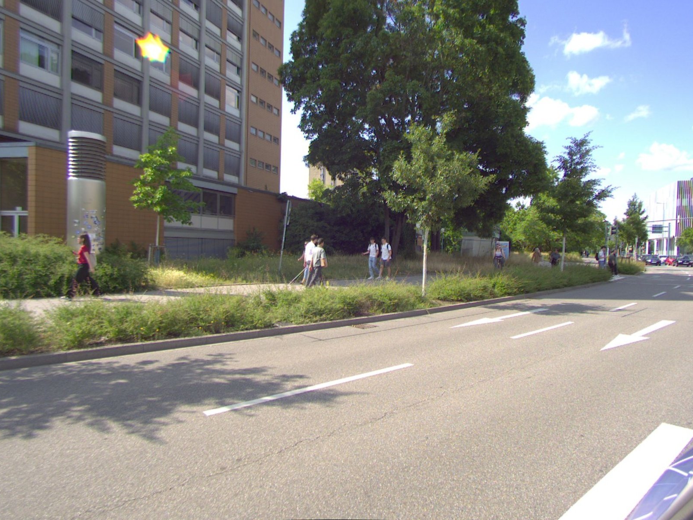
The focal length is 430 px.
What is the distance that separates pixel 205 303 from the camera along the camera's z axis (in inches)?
315

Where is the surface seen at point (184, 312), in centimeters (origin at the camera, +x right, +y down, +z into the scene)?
(-290, 90, 763)

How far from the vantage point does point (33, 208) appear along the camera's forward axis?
16.9 metres

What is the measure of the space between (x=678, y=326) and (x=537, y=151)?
16260 mm

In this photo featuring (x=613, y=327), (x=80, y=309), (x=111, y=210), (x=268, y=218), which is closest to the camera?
(x=80, y=309)

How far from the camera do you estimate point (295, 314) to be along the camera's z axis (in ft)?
29.3

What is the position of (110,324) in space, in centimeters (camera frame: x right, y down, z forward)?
(-371, 98, 667)

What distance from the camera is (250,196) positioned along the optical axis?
28902mm

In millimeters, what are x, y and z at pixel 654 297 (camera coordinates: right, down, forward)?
(10938, 1260, 15551)

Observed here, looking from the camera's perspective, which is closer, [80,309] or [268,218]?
[80,309]

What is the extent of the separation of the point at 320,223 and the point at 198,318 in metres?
24.7

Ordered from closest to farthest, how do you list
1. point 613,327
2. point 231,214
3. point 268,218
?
1. point 613,327
2. point 231,214
3. point 268,218

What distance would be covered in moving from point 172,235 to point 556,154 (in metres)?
20.1

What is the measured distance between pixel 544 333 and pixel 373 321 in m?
3.42

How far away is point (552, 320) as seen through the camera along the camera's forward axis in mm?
9995

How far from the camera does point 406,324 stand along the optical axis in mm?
9316

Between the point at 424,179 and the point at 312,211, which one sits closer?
the point at 424,179

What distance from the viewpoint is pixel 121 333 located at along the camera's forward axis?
670 centimetres

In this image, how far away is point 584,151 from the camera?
20060 millimetres

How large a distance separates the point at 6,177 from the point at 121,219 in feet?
15.5

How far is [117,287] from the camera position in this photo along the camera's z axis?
1165 centimetres

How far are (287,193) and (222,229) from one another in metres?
9.42

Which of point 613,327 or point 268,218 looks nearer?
point 613,327
